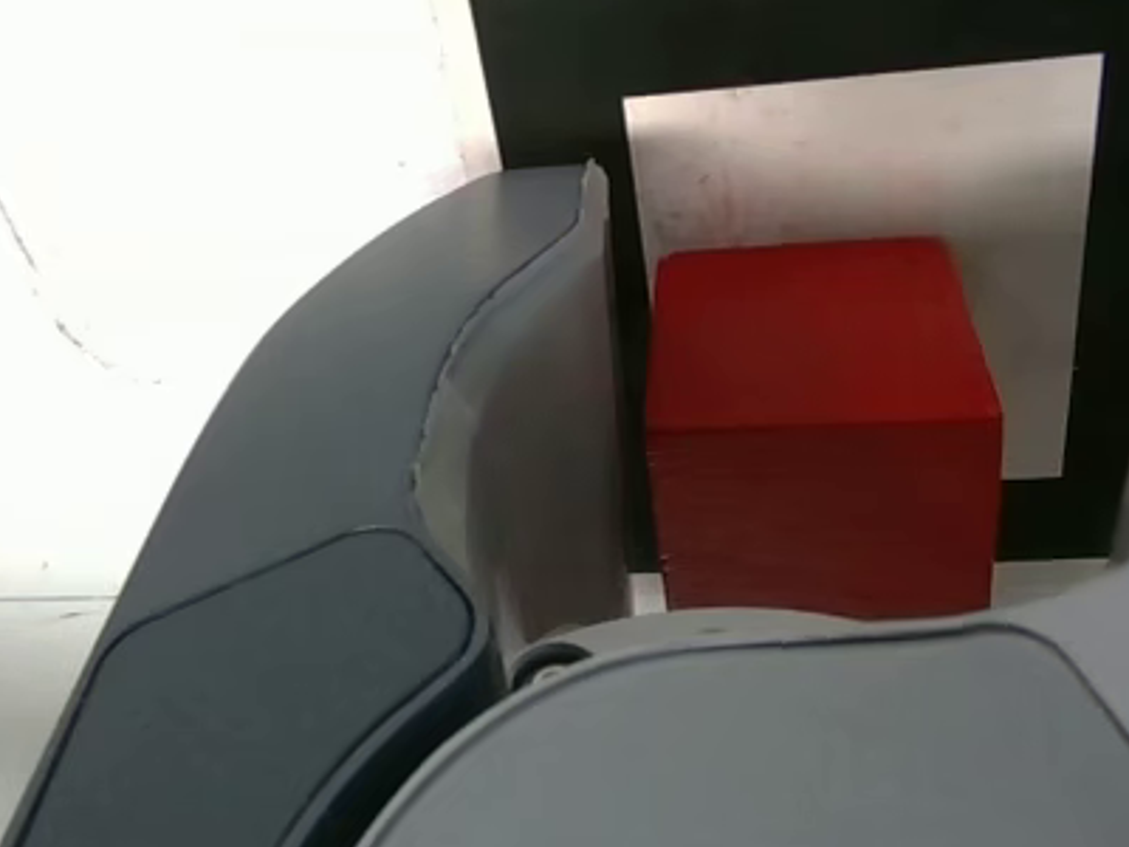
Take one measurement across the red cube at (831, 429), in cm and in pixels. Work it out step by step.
Physical size: about 3.9 cm
Opposite edges: (647, 429), (1000, 429)
Apparent size = 1000 - 647 = 353 px
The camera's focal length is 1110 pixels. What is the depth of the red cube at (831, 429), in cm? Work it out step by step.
Depth = focal length * physical size / apparent size = 1110 * 3.9 / 353 = 12.3 cm
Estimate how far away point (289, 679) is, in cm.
6.7
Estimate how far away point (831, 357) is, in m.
0.135
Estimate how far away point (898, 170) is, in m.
0.150
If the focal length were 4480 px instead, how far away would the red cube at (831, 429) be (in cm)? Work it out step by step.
Depth = focal length * physical size / apparent size = 4480 * 3.9 / 353 = 49.5 cm
